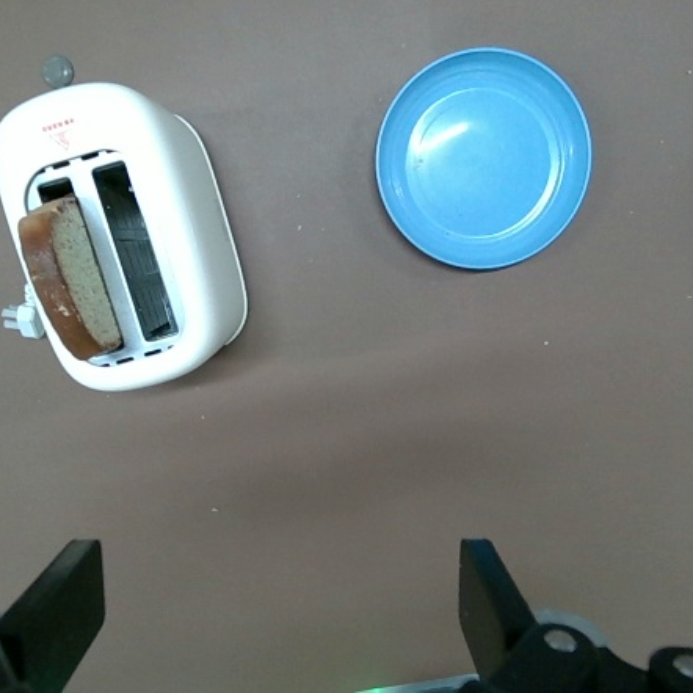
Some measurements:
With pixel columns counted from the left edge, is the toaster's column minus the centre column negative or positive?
negative
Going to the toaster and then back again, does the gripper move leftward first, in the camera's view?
yes
